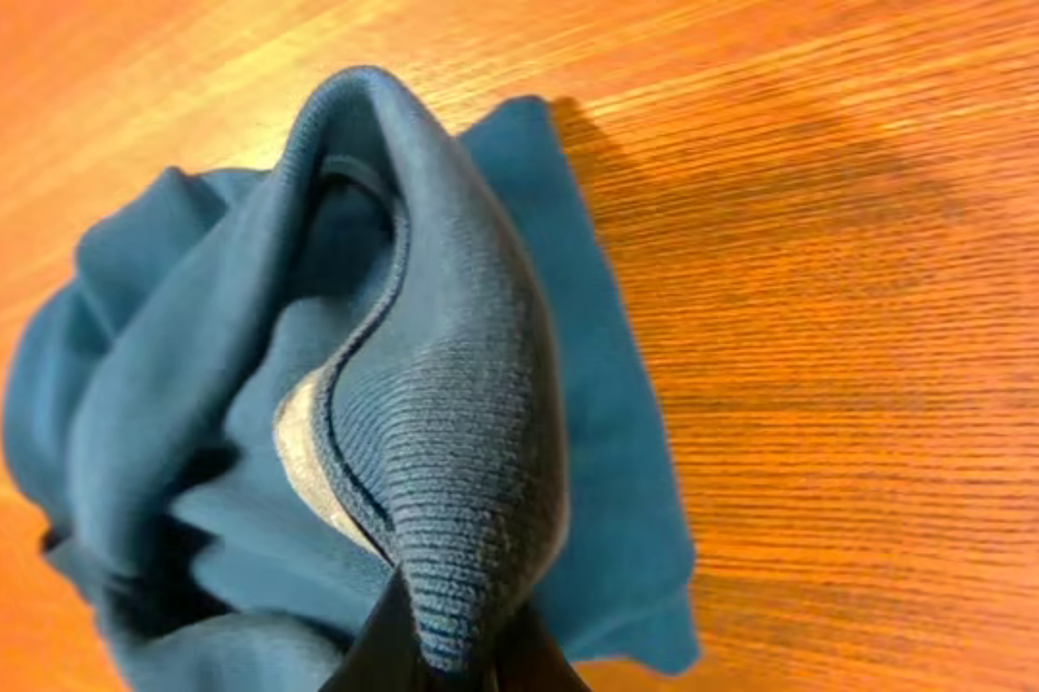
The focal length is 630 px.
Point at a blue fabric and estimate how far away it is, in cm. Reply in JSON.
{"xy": [145, 450], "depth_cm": 16.9}
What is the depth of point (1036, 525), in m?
0.151
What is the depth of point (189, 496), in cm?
17.2
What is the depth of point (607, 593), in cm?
16.6
